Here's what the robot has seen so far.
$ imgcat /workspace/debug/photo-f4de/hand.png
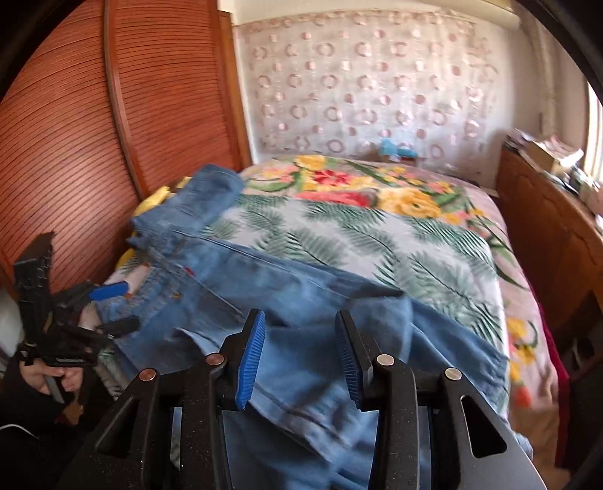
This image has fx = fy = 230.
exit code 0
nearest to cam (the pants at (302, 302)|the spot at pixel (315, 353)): The spot at pixel (315, 353).
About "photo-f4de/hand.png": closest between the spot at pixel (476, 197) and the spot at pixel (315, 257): The spot at pixel (315, 257).
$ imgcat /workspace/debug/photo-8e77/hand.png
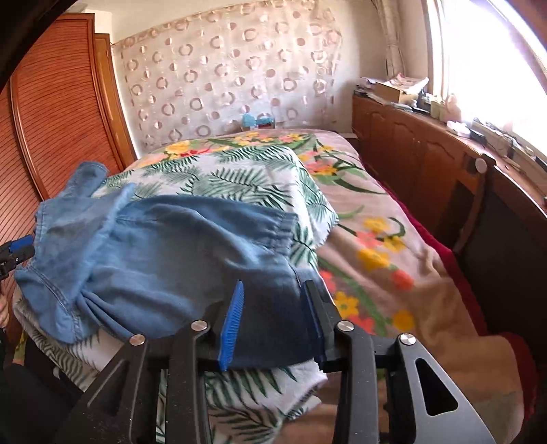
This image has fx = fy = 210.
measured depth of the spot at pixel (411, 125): 41 inches.
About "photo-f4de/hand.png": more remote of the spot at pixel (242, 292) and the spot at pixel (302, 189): The spot at pixel (302, 189).
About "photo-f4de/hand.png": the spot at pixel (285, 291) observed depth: 11 inches.
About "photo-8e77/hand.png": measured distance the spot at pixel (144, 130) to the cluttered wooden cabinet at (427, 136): 103 inches.
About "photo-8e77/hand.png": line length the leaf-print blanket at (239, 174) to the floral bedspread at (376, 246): 16 inches.
